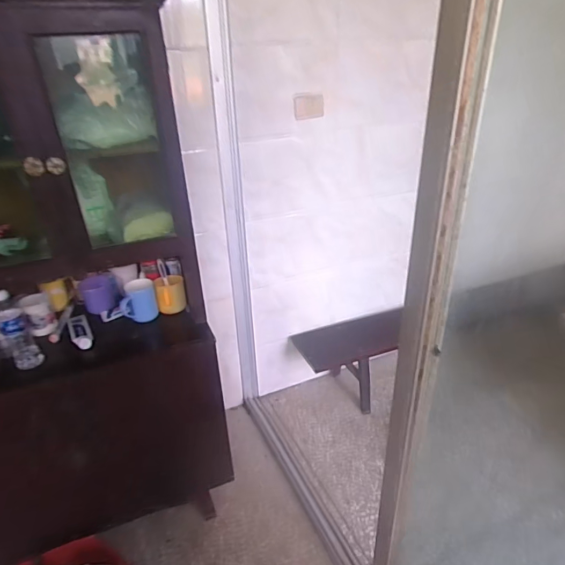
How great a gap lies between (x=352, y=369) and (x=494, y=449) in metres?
0.680

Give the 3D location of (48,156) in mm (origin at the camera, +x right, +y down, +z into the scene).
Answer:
(-537, -285, 969)

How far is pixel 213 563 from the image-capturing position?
135.9 centimetres

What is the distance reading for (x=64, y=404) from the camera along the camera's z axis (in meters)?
1.099

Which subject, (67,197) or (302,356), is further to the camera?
(302,356)

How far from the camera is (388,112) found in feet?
5.821

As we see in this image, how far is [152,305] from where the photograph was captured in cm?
127.5

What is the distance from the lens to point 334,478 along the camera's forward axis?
168.1 cm

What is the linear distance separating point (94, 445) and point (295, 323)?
1.077 meters

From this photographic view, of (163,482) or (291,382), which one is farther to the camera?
(291,382)

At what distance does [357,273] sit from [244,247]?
1.905 feet

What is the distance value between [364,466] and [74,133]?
1.579 meters

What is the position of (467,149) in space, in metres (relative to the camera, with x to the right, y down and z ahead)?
(0.259, -0.186, 0.608)

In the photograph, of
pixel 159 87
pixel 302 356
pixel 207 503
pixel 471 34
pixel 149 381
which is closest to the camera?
pixel 471 34

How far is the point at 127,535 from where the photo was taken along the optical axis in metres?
1.349

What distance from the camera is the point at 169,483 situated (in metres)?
1.410

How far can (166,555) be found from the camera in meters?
1.362

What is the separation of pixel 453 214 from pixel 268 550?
130.6 centimetres

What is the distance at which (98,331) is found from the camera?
114.7 cm

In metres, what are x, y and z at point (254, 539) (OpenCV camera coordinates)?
(-0.101, 0.896, 1.434)

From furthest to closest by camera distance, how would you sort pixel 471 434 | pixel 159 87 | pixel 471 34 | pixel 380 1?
pixel 471 434, pixel 380 1, pixel 159 87, pixel 471 34

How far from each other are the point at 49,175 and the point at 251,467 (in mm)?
1327

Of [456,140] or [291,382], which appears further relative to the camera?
[291,382]
